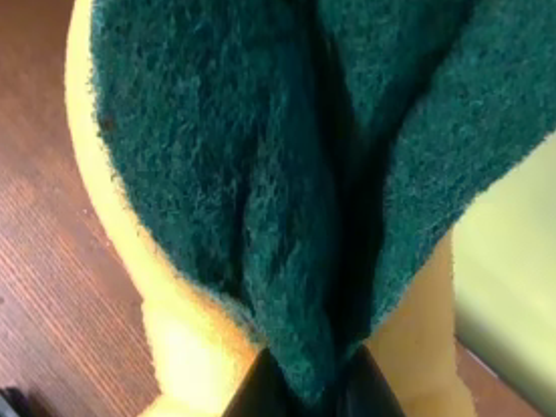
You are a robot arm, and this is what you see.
Q: Depth comparison between the spot at pixel (303,119) and the spot at pixel (35,89): which is farther? Format: JSON
A: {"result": "spot at pixel (35,89)"}
Q: Estimate depth: the spot at pixel (331,83). I need it in cm. Format: JSON
A: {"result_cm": 8.7}
Q: What's the as-the-crow-flies distance from the spot at pixel (244,123) to the spot at pixel (274,313)? I need it in cm. Format: JSON
A: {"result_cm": 2.5}
Q: Is the spot at pixel (544,115) less than 5 centimetres away from where the picture was taken? Format: JSON
A: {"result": false}
Q: The spot at pixel (331,83) from the spot at pixel (303,119), distance? I need it in cm. Format: JSON
A: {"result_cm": 0.6}
Q: Give an estimate of the distance between the spot at pixel (544,115) and the spot at pixel (35,89). I need it in cm. Format: JSON
A: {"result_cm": 42.8}
